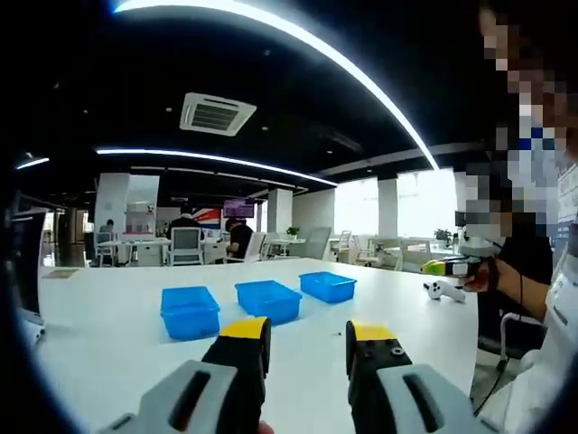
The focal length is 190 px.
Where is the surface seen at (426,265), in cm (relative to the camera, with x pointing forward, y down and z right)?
(32.0, 6.7, 24.8)

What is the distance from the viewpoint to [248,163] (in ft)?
12.282

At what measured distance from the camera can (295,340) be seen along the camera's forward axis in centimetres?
32.6

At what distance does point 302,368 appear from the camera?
240mm

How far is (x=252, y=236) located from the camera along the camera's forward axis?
222.6 centimetres

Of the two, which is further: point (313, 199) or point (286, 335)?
point (313, 199)

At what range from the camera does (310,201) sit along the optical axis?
214.08 inches

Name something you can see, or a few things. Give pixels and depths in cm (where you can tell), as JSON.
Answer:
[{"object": "white controller", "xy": [442, 290], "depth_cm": 45.3}, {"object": "long white table", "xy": [117, 325]}]

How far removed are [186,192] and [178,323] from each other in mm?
5548

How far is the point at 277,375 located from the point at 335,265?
37.71 inches

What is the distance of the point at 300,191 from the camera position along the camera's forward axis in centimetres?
547.9

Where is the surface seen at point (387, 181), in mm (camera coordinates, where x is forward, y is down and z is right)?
(4205, -1225, 2069)

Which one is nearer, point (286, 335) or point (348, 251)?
point (286, 335)

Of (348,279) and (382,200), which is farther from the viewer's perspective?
(382,200)

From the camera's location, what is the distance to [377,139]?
9.889ft

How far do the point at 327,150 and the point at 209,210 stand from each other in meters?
3.523

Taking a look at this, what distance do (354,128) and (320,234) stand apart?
6.795 feet

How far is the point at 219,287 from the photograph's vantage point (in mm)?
623
